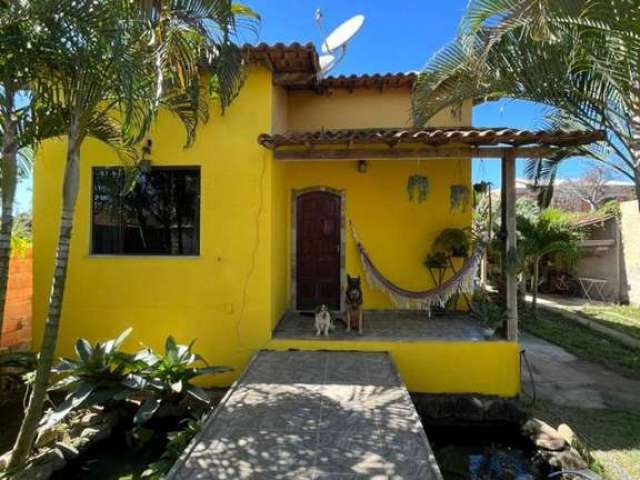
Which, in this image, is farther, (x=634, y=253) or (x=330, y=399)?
(x=634, y=253)

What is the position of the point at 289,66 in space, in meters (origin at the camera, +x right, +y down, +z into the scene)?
(-0.45, -2.56, 6.07)

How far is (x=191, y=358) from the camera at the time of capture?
16.3 ft

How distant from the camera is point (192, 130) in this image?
16.6 ft

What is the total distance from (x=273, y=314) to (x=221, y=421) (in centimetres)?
236

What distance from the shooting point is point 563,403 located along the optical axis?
216 inches

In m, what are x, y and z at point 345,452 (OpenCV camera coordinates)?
(0.21, 1.73, 3.34)

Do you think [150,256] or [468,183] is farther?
[468,183]

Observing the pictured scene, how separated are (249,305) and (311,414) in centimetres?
225

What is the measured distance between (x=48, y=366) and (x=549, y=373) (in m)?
6.92

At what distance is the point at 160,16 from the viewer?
4.02 metres

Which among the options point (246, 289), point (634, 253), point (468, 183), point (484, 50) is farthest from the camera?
point (634, 253)

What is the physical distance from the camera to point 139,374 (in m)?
4.73

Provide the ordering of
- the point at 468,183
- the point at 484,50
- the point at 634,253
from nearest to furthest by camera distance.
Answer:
the point at 484,50 → the point at 468,183 → the point at 634,253

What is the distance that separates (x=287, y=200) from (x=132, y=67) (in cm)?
453

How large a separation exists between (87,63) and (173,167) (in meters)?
2.63

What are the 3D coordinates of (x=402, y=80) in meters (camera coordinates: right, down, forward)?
(1.51, -2.93, 7.54)

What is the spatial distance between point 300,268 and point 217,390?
2.74 m

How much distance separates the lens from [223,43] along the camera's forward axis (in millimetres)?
4328

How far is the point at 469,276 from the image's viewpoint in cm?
597

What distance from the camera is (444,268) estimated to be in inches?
292

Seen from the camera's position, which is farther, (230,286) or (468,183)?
(468,183)

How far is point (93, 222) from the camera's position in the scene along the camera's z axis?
616 centimetres
